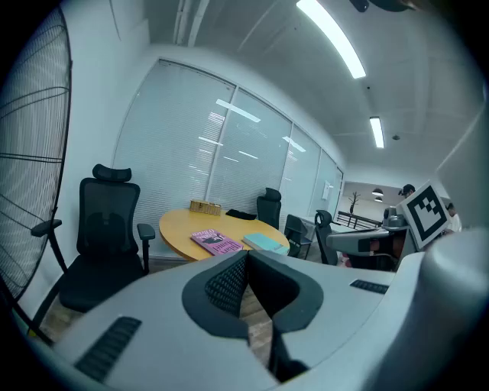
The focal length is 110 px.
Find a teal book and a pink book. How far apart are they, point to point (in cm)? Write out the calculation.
Teal book: at (266, 242), depth ≈ 65.7 cm
Pink book: at (215, 240), depth ≈ 53.4 cm
Difference in the image plane ≈ 28.0 cm
Depth difference = 65.7 - 53.4 = 12.3 cm
Total distance = sqrt(difference in the image plane^2 + depth difference^2) = sqrt(28.0^2 + 12.3^2) = 30.6 cm
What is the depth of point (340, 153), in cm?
296.3
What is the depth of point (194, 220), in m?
0.802
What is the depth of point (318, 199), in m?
2.525
